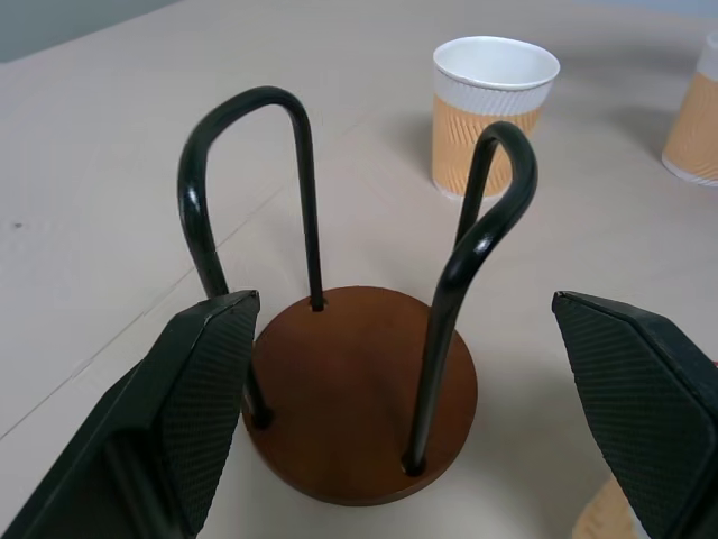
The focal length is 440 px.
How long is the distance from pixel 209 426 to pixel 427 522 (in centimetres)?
12.5

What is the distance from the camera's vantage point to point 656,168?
32.5 cm

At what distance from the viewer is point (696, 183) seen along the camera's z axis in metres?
0.31

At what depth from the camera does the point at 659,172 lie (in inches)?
12.72

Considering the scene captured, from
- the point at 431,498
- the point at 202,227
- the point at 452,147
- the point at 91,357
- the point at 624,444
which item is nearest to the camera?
the point at 624,444

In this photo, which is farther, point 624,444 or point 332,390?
point 332,390

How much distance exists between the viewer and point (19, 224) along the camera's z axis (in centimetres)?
29.9

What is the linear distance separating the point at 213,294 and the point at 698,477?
0.341 feet

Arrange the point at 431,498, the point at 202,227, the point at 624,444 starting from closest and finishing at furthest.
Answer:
1. the point at 624,444
2. the point at 202,227
3. the point at 431,498

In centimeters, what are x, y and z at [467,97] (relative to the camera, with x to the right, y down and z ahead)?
(6.0, -9.8, 24.6)

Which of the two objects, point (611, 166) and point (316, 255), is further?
point (611, 166)

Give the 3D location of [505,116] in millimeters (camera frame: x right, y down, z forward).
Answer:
(82, -88, 249)

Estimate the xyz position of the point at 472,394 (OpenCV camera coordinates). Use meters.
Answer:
(0.049, 0.054, 0.193)

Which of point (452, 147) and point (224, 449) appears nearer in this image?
point (224, 449)

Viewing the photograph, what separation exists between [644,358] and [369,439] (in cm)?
12.9

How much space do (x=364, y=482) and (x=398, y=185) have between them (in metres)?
0.20

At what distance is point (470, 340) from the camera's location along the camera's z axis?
0.720 feet

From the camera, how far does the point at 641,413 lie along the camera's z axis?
0.236ft

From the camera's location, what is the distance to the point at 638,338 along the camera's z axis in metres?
0.07

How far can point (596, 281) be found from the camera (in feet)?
0.81

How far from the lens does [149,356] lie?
6.9 cm

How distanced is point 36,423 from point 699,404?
0.25 m

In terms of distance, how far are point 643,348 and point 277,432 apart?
14.8 cm
